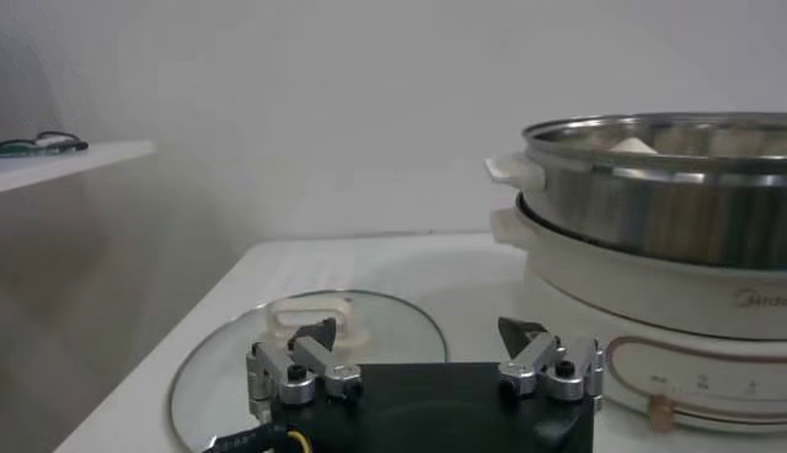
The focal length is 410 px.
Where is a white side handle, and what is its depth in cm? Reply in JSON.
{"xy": [512, 170], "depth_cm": 36.1}
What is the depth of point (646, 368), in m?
0.309
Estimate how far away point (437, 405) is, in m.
0.148
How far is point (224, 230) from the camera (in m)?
0.775
